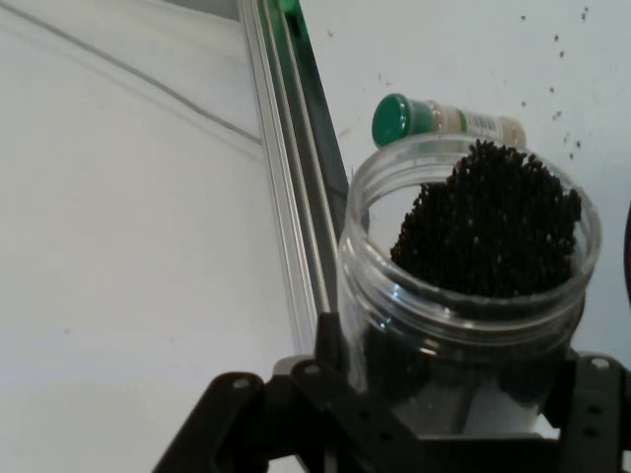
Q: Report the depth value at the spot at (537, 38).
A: Approximately 0.410 meters.
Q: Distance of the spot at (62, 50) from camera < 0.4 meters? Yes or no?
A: No.
